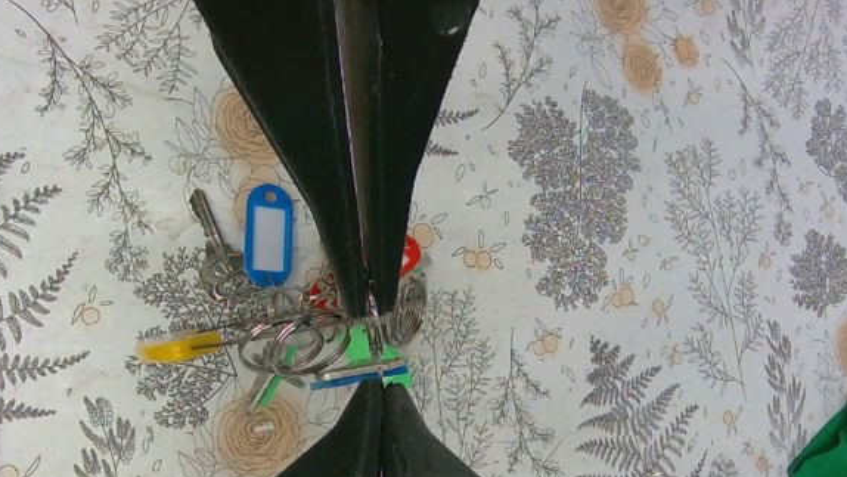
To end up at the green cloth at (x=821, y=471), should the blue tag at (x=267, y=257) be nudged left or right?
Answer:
right
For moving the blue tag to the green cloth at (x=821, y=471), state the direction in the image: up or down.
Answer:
down
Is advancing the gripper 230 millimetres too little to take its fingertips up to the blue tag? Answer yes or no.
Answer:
No.
